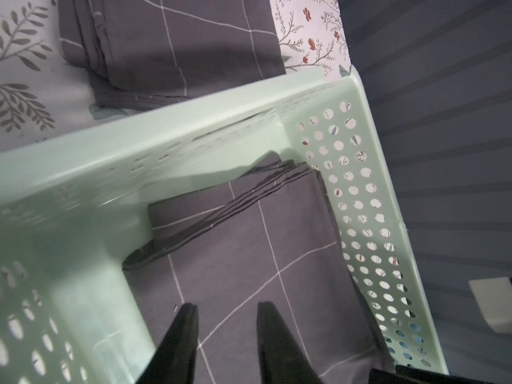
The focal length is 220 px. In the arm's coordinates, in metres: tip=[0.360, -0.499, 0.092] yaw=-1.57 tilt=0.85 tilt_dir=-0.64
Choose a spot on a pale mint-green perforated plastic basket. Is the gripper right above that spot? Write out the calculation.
Pale mint-green perforated plastic basket: at (46, 333)
Where the gripper would land: (177, 287)
Gap right in the picture ≈ -0.065 m
Gap up in the picture ≈ -0.008 m
Picture right, in the arm's axes = (cos(yaw), sin(yaw)) = (cos(-1.57), sin(-1.57)) = (0.001, -1.000)
Picture up, in the arm's axes = (-sin(yaw), cos(yaw)) = (1.000, 0.001)
Move = gap right × picture right + gap up × picture up = -0.065 × (0.001, -1.000) + (-0.008) × (1.000, 0.001) = (-0.008, 0.065) m
Target = tip + move = (0.360, -0.499) + (-0.008, 0.065) = (0.352, -0.434) m
Distance to move = √((-0.008)² + 0.065²) = 0.065 m
Lined up (within 0.02 m)? 0.065 ≥ 0.02, so no
